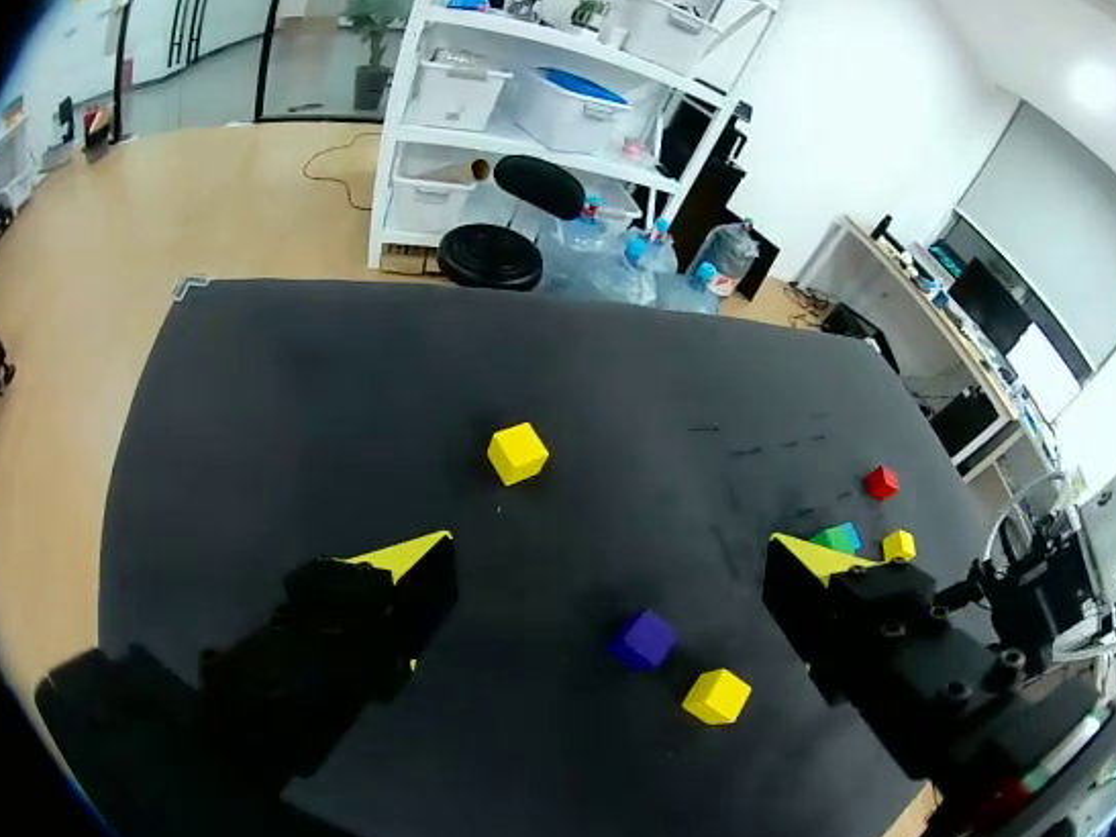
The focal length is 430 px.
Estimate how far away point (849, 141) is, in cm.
190.0
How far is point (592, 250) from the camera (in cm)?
137.5
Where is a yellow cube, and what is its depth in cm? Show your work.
Location: (519, 454)
Edges: (504, 428), (528, 476)
Size in pixels = sqrt((528 - 504)^2 + (476 - 428)^2) = 54 px
Real size ≈ 3.8 cm
Distance = focal length * real size / size in pixels = 430 * 3.8 / 54 = 30.3 cm
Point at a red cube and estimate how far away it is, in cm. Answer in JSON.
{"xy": [882, 484], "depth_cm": 45.9}
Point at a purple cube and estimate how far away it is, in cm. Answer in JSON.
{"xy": [645, 639], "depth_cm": 23.3}
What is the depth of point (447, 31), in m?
1.145
